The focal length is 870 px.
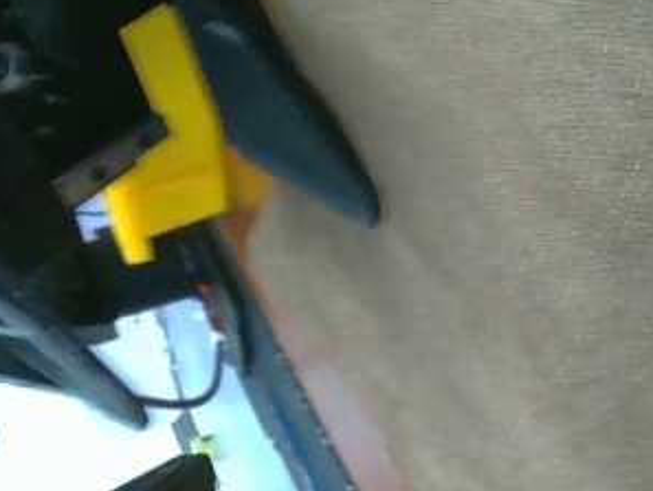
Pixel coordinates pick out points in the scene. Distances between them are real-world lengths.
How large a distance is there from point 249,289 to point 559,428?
0.363 metres

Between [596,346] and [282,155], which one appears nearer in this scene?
[596,346]

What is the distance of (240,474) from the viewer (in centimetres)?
83.1

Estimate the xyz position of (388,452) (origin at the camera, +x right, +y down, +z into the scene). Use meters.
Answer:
(0.024, 0.083, 0.342)

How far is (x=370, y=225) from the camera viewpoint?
26.9 cm

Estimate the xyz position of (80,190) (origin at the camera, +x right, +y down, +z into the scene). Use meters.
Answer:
(-0.077, -0.016, 0.297)

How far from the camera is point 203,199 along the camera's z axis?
0.490 meters

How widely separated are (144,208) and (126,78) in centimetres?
17.8

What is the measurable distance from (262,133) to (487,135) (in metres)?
0.112

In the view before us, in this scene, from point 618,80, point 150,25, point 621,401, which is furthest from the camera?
point 150,25

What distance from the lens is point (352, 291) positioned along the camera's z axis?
0.322 m

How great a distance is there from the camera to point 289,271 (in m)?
0.405

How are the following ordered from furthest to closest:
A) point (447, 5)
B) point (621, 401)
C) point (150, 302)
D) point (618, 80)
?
point (150, 302), point (447, 5), point (621, 401), point (618, 80)

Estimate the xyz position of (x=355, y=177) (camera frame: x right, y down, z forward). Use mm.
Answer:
(9, -20, 261)

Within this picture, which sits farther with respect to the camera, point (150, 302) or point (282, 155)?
point (150, 302)

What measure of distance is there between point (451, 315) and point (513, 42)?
8.9 cm

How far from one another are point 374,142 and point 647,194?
121 millimetres

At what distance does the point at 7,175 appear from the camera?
27.2 centimetres

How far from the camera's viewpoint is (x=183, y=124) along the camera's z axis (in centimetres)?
46.2

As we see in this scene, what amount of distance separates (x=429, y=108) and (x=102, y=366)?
10.4cm

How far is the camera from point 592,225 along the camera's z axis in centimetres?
15.7

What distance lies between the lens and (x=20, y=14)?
261 mm
